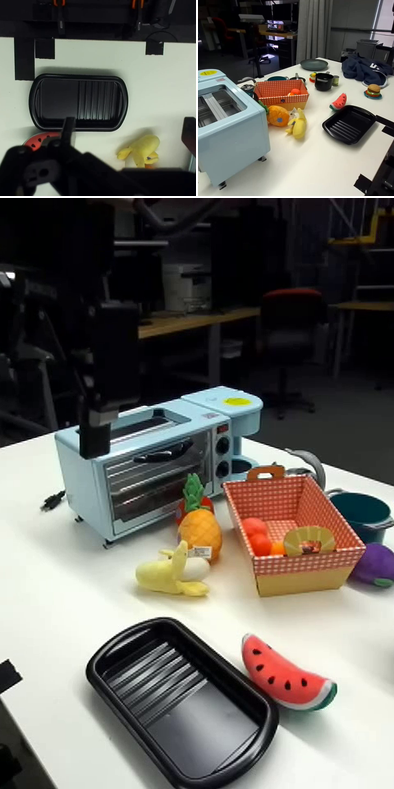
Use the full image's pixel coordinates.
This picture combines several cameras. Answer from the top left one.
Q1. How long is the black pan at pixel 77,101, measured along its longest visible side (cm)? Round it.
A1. 26 cm

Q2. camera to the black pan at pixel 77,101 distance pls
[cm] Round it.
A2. 54 cm

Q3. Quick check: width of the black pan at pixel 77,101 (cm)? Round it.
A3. 15 cm

